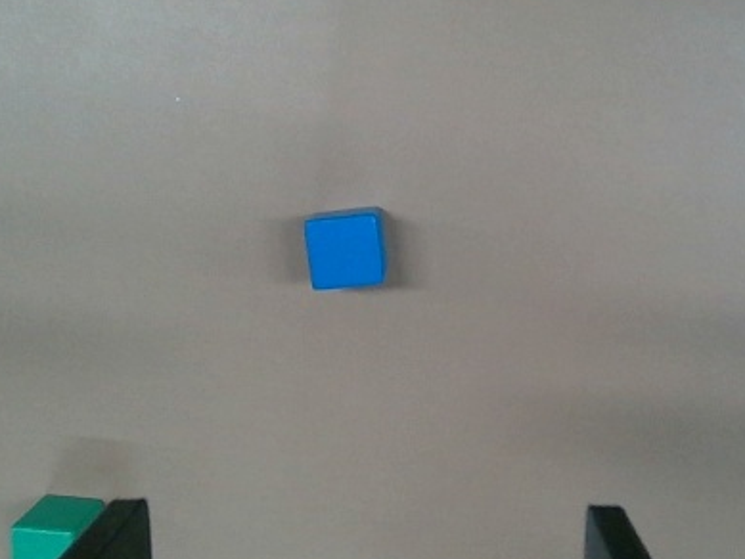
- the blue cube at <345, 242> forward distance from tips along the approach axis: 34.8 centimeters.
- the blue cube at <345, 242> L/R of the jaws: Left.
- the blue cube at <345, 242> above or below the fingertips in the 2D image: Above.
